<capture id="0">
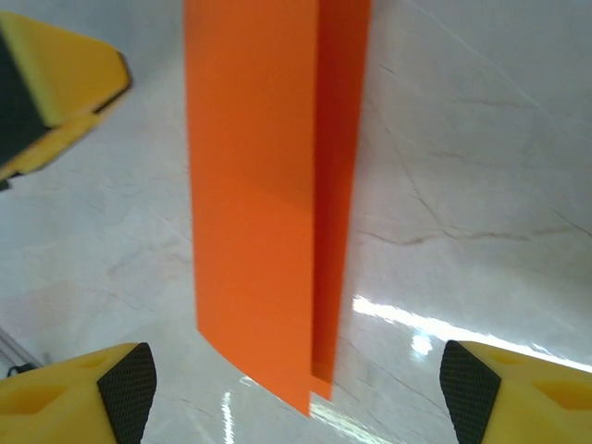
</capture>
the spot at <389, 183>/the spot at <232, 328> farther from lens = the spot at <232, 328>
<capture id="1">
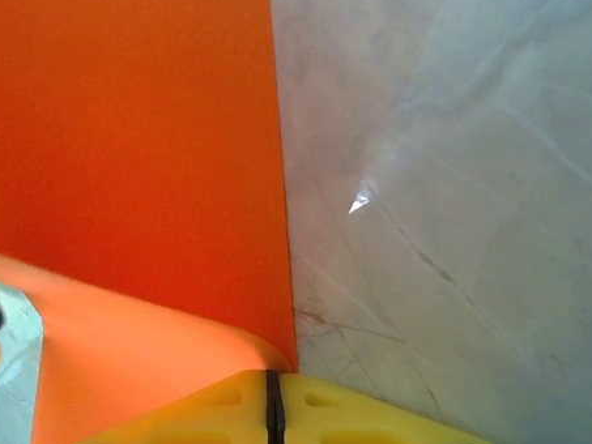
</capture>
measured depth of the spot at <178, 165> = 76 mm
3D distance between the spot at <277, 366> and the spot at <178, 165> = 38 mm
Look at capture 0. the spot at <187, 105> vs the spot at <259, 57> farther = the spot at <187, 105>
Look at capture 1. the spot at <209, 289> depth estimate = 86 mm
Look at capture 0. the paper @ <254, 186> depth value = 172 mm
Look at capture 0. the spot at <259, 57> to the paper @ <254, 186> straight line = 56 mm
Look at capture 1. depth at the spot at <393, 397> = 77 mm
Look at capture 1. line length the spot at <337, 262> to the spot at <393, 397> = 23 mm
